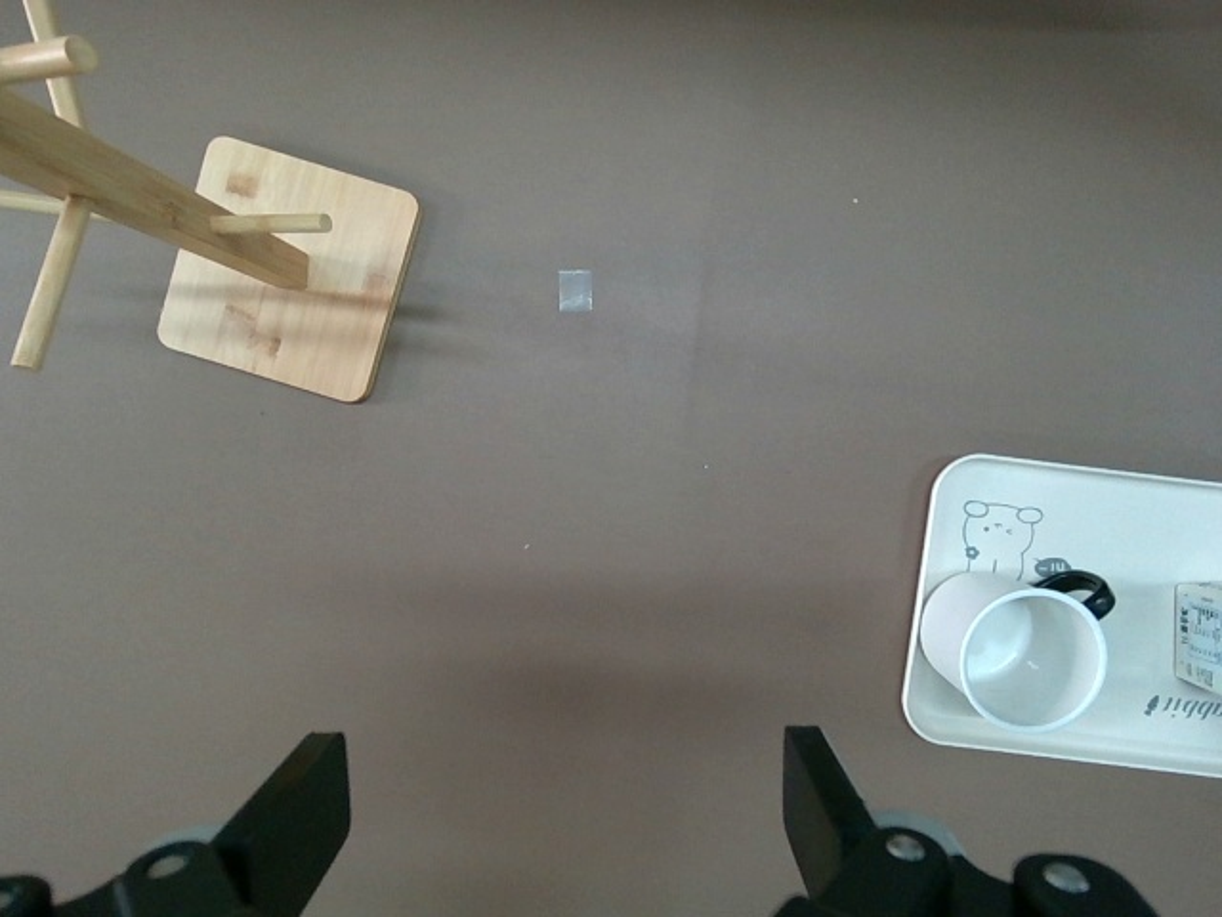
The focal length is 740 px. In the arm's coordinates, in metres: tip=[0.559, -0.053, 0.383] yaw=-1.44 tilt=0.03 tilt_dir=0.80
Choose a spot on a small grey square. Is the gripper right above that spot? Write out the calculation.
Small grey square: pixel (575, 281)
Where the gripper would land: (614, 517)
Gap right in the image ≈ -0.025 m
Gap up in the image ≈ 0.174 m
Image right, in the arm's axes = (cos(yaw), sin(yaw)) = (cos(-1.44), sin(-1.44)) = (0.130, -0.991)
Image up, in the arm's axes = (-sin(yaw), cos(yaw)) = (0.991, 0.130)
Move = gap right · image right + gap up · image up = -0.025 · (0.130, -0.991) + 0.174 · (0.991, 0.130) = (0.169, 0.047) m
Goal = tip + move = (0.559, -0.053) + (0.169, 0.047) = (0.728, -0.006) m
Distance to move = √(0.169² + 0.047²) = 0.175 m
Lined up (within 0.02 m)? 0.175 ≥ 0.02, so no
